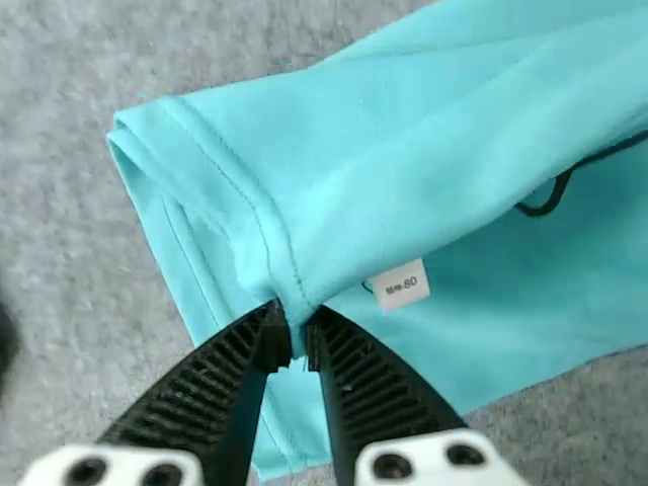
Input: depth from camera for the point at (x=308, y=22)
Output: 17.7 centimetres
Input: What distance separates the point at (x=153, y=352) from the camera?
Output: 18.8 centimetres
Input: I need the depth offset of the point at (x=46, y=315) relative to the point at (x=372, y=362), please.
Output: 9.1 centimetres
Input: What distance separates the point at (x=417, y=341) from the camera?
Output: 16.8 centimetres
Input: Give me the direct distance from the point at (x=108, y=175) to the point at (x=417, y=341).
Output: 13.6 centimetres
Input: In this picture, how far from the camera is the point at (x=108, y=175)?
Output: 18.5 centimetres
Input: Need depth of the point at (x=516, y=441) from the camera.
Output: 17.7 centimetres
